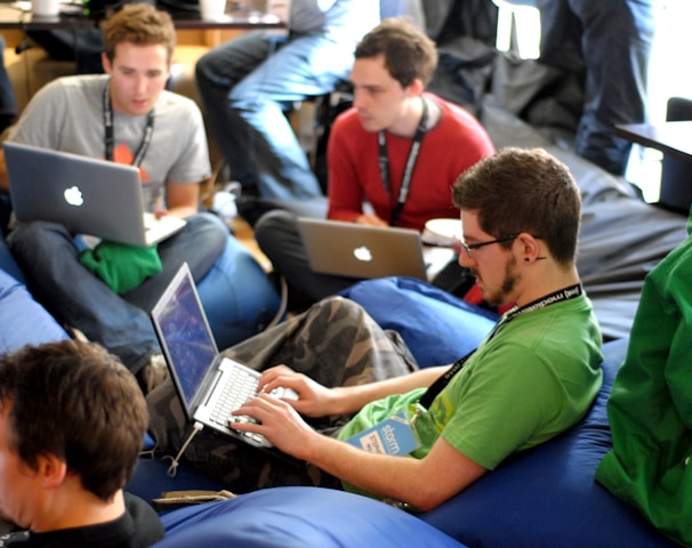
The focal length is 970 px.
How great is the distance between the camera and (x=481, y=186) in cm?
173

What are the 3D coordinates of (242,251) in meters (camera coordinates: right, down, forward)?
(-0.35, -0.08, 3.28)

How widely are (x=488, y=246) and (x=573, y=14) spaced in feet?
9.72

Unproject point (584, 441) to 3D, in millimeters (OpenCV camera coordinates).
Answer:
(418, 294, 1695)

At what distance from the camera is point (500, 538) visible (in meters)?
1.60

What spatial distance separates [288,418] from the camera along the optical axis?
1.87 meters

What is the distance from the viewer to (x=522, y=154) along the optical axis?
1.75 m

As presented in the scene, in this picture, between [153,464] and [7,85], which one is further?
[7,85]

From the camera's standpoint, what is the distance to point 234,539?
1.24 metres

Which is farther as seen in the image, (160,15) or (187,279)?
(160,15)

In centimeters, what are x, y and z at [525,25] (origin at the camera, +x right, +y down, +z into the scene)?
(87, -120, 468)

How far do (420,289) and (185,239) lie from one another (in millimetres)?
845

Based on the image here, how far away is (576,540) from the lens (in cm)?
155

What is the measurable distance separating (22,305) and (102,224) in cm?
46

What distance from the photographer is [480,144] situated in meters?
3.09

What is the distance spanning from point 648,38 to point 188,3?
6.41ft

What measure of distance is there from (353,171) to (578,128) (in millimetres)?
1522

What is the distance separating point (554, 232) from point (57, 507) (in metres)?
0.93

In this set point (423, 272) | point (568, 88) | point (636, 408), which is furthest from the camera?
point (568, 88)

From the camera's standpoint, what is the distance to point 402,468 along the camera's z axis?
66.4 inches

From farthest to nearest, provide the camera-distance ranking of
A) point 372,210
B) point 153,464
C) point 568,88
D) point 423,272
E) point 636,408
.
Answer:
point 568,88, point 372,210, point 423,272, point 153,464, point 636,408

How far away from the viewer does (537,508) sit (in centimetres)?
160
